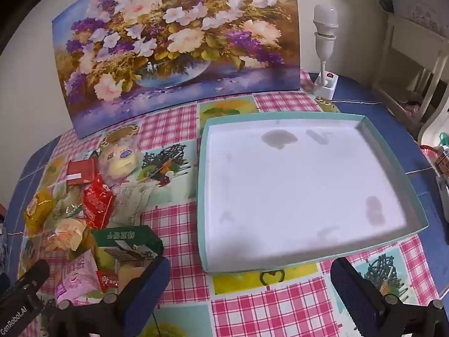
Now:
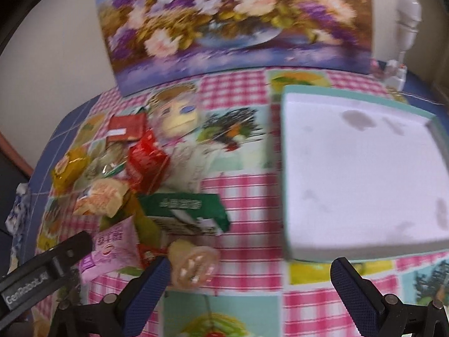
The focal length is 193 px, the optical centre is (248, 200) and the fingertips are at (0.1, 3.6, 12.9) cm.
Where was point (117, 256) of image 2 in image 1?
[82, 281]
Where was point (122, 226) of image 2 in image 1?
[84, 257]
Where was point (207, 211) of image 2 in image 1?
[139, 239]
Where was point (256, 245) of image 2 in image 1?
[186, 263]
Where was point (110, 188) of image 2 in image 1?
[71, 227]
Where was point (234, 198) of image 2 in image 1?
[166, 226]
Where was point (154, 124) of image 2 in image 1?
[102, 167]
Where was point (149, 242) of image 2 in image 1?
[106, 268]
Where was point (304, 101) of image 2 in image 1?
[225, 130]
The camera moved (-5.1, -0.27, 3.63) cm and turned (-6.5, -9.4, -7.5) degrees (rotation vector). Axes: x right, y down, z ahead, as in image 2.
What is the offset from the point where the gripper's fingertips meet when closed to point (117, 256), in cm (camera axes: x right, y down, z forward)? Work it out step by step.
In image 1: (82, 281)
Lens distortion: too large to triangulate
Depth ≈ 15.0 cm
Right of the camera ≈ -12.7 cm
Down from the camera ≈ 5.3 cm
Offset = (right, down, depth) - fingertips = (-12.7, 5.3, 15.0) - (0.1, 3.6, 12.9) = (-12.8, 1.7, 2.1) cm
Between the fingers? no
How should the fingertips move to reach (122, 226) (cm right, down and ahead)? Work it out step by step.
In image 1: (84, 257)
Lens distortion: too large to triangulate
Depth ≈ 17.1 cm
Right of the camera ≈ -13.3 cm
Down from the camera ≈ 2.7 cm
Offset = (right, down, depth) - fingertips = (-13.3, 2.7, 17.1) - (0.1, 3.6, 12.9) = (-13.4, -0.9, 4.2) cm
Between the fingers? no
